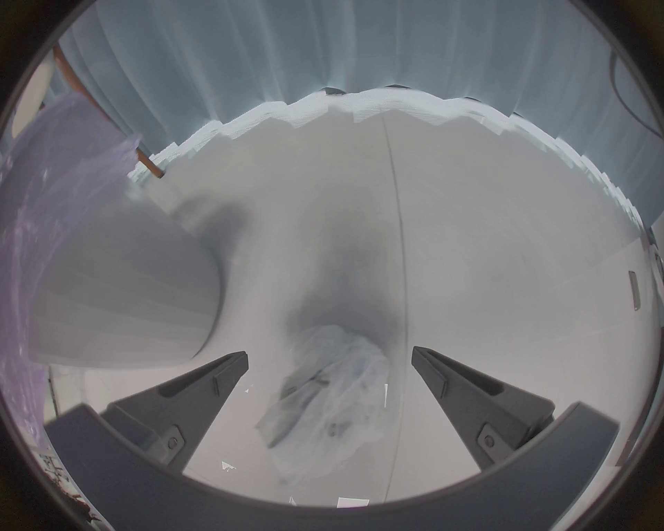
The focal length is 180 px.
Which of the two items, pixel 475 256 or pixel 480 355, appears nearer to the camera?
pixel 480 355

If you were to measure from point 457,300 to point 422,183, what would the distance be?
0.537ft

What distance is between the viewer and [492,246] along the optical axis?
172mm

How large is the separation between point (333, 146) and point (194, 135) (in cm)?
51.1

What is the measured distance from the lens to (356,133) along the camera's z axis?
28.6 centimetres

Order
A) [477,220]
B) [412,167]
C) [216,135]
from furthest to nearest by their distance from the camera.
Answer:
[216,135]
[412,167]
[477,220]

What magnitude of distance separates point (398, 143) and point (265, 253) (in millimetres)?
285

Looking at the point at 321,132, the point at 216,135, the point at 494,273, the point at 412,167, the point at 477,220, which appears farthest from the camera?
the point at 216,135

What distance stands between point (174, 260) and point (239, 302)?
88mm

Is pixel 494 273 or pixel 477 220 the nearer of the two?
pixel 494 273

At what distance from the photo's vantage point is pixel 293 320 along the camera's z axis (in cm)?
18.2

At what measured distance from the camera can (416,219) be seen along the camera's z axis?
204 mm

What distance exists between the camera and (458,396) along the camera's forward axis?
52 millimetres

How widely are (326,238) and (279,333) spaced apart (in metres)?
0.12

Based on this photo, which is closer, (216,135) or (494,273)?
(494,273)

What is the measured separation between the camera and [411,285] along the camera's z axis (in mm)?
177

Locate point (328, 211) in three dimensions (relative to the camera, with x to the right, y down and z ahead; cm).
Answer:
(-0.5, -7.2, 22.8)

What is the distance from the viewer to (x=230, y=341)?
0.18 meters

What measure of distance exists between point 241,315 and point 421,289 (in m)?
0.20

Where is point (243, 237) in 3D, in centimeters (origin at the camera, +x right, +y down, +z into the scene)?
(-12.2, -4.1, 23.2)

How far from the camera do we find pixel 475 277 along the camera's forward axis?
16.5 cm

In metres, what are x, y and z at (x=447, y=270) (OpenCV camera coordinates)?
(0.128, 0.004, 0.176)

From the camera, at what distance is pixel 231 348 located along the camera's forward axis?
0.18 metres
